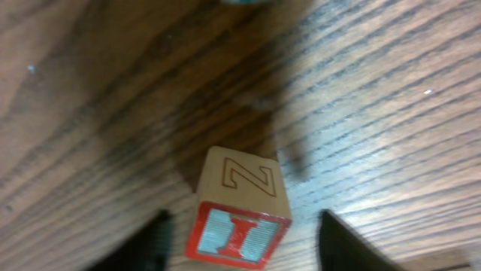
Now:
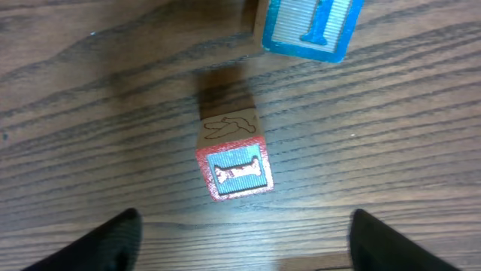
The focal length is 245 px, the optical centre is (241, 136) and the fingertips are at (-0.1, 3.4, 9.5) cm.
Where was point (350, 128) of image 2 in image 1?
[421, 83]
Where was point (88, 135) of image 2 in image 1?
[85, 186]
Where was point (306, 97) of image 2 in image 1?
[337, 58]
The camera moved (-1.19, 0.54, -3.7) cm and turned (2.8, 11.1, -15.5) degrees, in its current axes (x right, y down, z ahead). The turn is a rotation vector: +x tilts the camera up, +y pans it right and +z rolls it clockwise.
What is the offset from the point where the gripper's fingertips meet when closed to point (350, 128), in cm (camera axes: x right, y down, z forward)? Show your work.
Match in image 1: (421, 83)
Lens distortion: small
With the camera's turn undone = (421, 83) rotated by (-2.8, -11.1, 15.5) degrees = (361, 139)
Disparity in x = 361 - 350 = 11 px
Pixels from centre = 361 - 241 = 120 px
Depth = (focal length · move right - pixels from centre · move ahead) / disparity = (245 · (-1.19) - 120 · (-3.7)) / 11 = (-291.55 - (-444)) / 11 = 152.45 / 11 = 13.9 cm
Right of the camera = (x - centre x) · depth / focal length = (350 - 241) · 13.9 / 245 = 6.2 cm
Down from the camera = (y - centre y) · depth / focal length = (128 - 136) · 13.9 / 245 = -0.5 cm
Offset = (right, down, depth) - fingertips = (6.2, -0.5, 13.9) - (-0.1, 3.4, 9.5) = (6.3, -3.9, 4.4) cm
Would the fingertips close on that exact spot? no
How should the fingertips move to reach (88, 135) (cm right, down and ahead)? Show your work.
Match in image 1: (85, 186)
Lens distortion: small
With the camera's turn undone = (85, 186) rotated by (-2.8, -11.1, 15.5) degrees = (-5, 149)
Disparity in x = -5 - 88 = -93 px
Pixels from centre = -5 - 241 = -246 px
Depth = (focal length · move right - pixels from centre · move ahead) / disparity = (245 · (-1.19) - (-246) · (-3.7)) / (-93) = (-291.55 - 910.2) / (-93) = -1201.75 / (-93) = 12.9 cm
Right of the camera = (x - centre x) · depth / focal length = (88 - 241) · 12.9 / 245 = -8.1 cm
Down from the camera = (y - centre y) · depth / focal length = (135 - 136) · 12.9 / 245 = -0.1 cm
Offset = (right, down, depth) - fingertips = (-8.1, -0.1, 12.9) - (-0.1, 3.4, 9.5) = (-8.0, -3.5, 3.4) cm
Would the fingertips close on that exact spot? no
